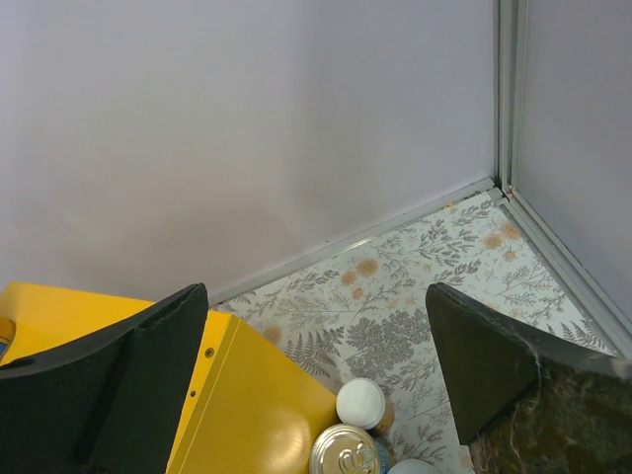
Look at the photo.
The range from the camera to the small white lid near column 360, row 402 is 51.0 centimeters.
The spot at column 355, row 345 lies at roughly 63.9 centimeters from the camera.
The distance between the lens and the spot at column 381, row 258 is 71.7 centimeters.
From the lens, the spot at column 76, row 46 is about 43.0 centimeters away.
